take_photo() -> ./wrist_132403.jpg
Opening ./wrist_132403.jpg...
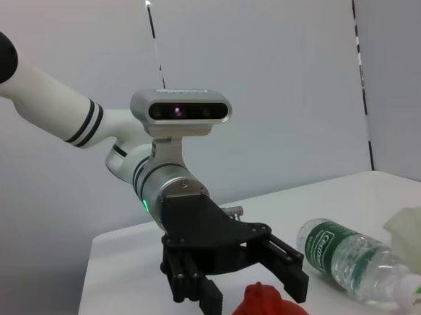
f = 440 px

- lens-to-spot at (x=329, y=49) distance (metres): 0.888
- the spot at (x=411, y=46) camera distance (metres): 0.745
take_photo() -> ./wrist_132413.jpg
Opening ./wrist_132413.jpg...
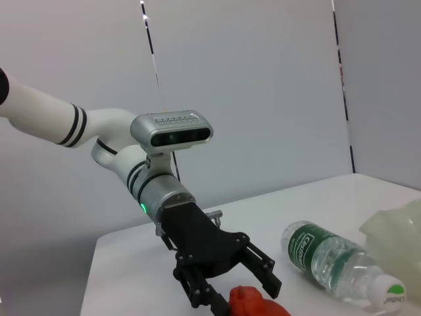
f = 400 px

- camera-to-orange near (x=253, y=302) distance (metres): 0.356
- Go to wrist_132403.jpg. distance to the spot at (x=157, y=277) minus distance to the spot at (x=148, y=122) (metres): 0.215
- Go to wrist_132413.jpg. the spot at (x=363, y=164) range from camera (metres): 0.899
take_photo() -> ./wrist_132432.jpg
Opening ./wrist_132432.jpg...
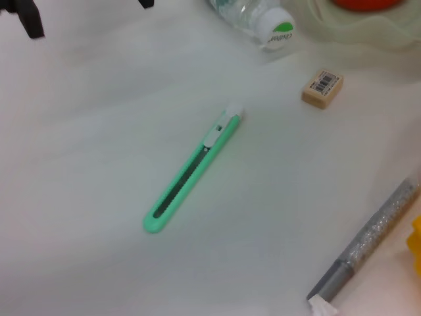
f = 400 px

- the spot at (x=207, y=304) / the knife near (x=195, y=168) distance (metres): 0.101
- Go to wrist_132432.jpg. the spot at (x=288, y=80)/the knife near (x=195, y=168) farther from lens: spot at (x=288, y=80)
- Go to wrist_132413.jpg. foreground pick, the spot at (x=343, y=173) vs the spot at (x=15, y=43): spot at (x=15, y=43)
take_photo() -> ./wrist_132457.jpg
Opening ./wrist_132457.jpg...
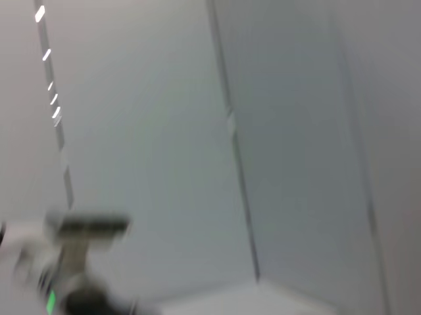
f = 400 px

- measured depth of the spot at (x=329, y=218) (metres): 0.712
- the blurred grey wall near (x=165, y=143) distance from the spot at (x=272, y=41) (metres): 0.339
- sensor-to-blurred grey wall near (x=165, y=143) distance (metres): 0.939
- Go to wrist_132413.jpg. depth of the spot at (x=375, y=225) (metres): 0.491
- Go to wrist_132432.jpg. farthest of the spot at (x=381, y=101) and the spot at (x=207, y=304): spot at (x=381, y=101)
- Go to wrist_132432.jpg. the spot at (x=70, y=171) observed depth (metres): 0.327
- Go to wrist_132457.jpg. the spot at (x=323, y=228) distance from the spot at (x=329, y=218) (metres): 0.031
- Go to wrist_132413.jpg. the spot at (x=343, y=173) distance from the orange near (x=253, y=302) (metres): 0.645
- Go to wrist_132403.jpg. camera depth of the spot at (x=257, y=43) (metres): 0.867
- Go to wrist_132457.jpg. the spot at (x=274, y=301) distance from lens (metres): 0.856
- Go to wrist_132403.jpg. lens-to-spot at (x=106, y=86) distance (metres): 0.838
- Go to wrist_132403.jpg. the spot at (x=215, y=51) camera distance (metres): 0.859
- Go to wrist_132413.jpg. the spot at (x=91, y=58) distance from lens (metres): 0.809
